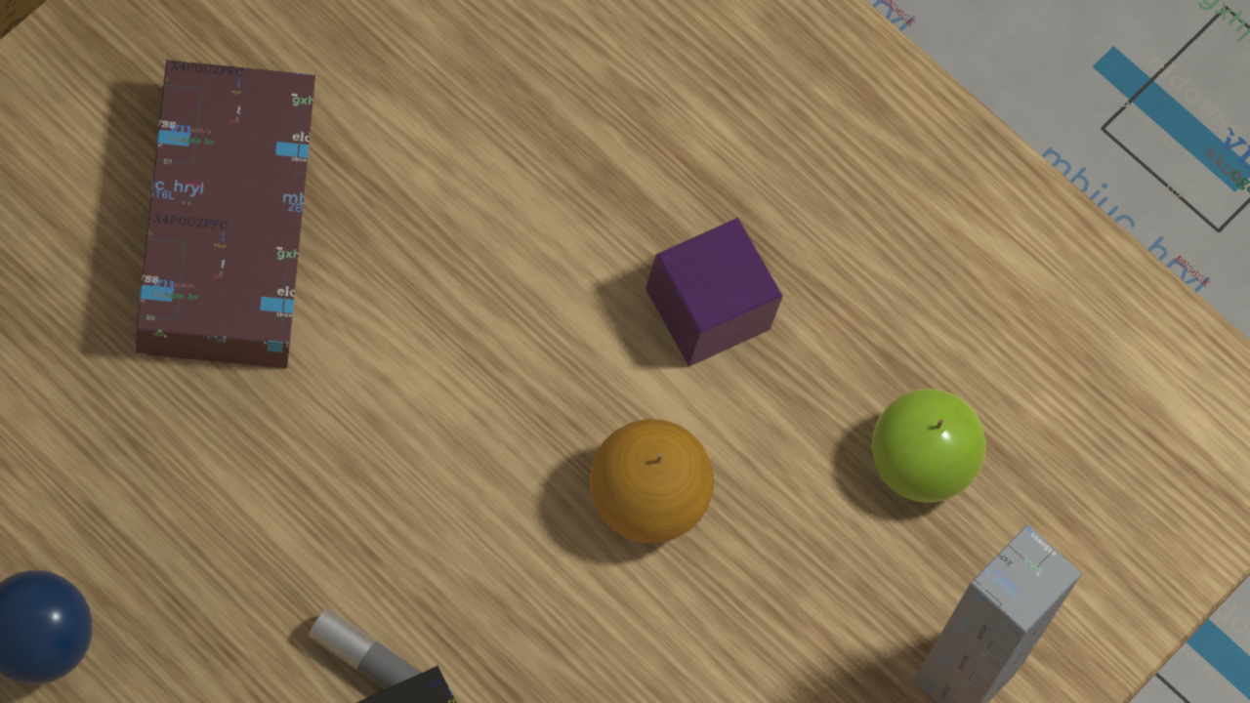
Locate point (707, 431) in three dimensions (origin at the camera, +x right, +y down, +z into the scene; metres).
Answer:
(0.051, 0.049, 2.605)

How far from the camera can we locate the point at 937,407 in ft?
8.400

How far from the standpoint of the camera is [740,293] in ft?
8.461

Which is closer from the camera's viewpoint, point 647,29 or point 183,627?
point 183,627

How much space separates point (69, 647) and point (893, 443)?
506 mm

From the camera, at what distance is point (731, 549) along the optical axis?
2.578m

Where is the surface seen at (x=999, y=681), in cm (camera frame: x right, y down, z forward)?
(22.0, 19.4, 249.8)

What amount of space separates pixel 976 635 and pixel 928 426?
0.546 feet

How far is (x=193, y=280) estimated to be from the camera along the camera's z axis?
2.560 meters

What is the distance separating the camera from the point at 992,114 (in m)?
2.708

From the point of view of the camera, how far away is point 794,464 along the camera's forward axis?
2603 mm

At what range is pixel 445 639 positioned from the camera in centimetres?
253.7

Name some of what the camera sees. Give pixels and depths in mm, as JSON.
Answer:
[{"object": "box", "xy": [226, 215], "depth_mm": 2578}, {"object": "block", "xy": [713, 291], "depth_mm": 2577}]

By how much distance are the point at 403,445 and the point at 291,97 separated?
227 mm

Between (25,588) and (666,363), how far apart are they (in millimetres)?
427

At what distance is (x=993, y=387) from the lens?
8.653 feet

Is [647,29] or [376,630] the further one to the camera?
[647,29]
